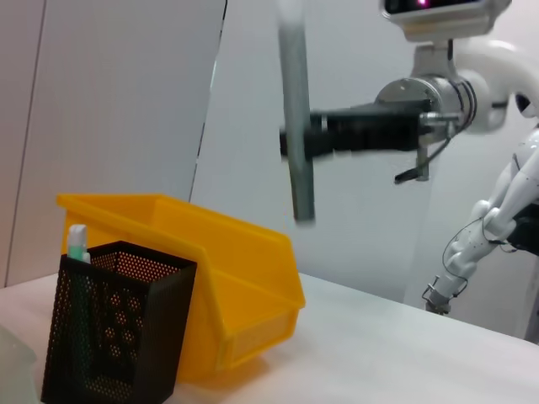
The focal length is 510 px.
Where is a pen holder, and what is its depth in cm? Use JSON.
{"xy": [120, 313], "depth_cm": 34.0}
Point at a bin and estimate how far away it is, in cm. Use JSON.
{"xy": [248, 300], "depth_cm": 52.5}
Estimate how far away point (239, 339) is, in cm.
41.2
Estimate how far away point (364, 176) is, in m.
0.84
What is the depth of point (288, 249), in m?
0.51
